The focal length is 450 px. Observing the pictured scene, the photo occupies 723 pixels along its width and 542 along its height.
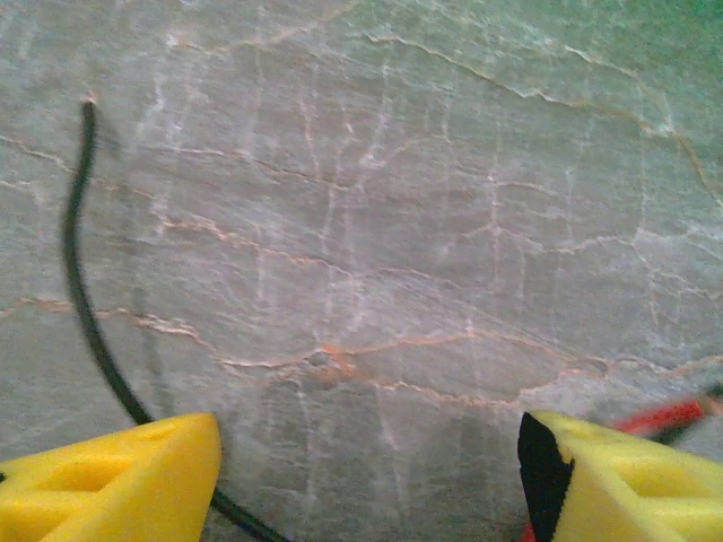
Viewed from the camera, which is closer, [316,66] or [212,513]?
[212,513]

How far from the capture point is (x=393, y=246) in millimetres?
119

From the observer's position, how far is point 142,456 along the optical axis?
0.07 meters

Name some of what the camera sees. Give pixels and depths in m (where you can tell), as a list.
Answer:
- short red length (667, 416): 0.112 m
- black cable (73, 260)

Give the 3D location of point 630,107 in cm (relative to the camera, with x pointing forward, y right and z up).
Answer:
(13.8, 8.7, 5.2)

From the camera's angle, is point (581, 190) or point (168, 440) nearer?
point (168, 440)

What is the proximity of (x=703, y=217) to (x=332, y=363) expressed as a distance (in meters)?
0.12

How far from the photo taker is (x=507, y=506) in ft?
0.34

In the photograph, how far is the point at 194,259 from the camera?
114 mm

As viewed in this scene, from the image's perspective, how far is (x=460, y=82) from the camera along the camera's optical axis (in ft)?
0.45

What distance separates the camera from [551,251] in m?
0.12

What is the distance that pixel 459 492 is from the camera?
10.3cm

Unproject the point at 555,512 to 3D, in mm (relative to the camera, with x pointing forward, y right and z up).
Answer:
(77, 35, -42)

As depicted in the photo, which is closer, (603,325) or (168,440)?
(168,440)

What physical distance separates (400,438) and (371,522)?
0.063 feet

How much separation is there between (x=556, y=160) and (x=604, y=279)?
37mm

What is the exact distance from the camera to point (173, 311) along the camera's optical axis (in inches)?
4.32

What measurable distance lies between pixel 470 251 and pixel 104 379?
97 mm
